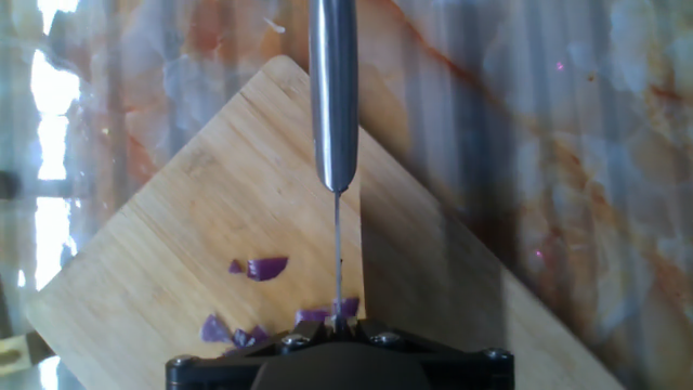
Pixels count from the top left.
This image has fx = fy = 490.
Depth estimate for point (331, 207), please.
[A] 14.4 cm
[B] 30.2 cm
B
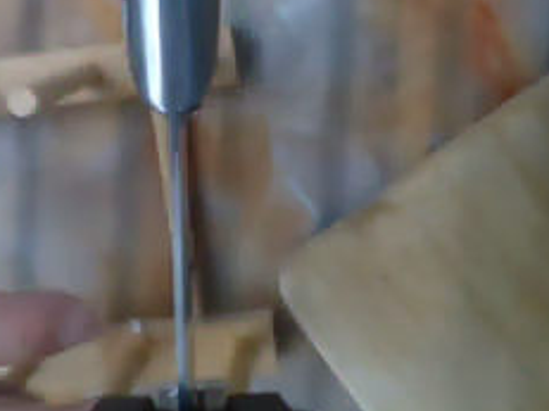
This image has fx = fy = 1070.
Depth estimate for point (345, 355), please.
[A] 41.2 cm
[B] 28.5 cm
A
